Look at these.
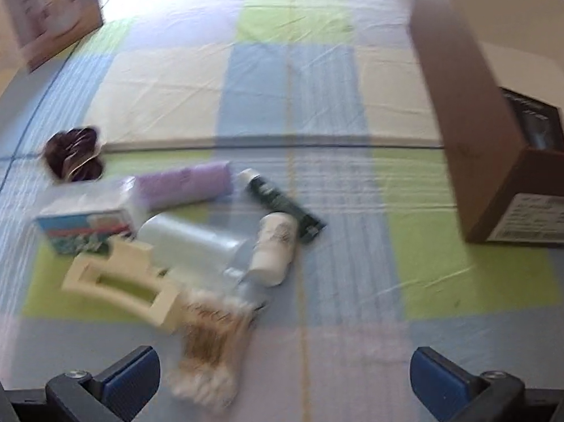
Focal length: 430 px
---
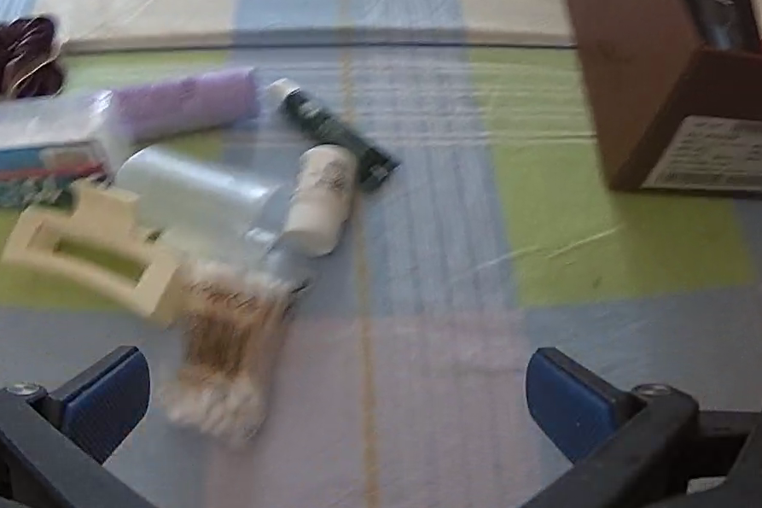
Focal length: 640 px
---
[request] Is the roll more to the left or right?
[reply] Left.
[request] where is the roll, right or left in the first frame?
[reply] Left.
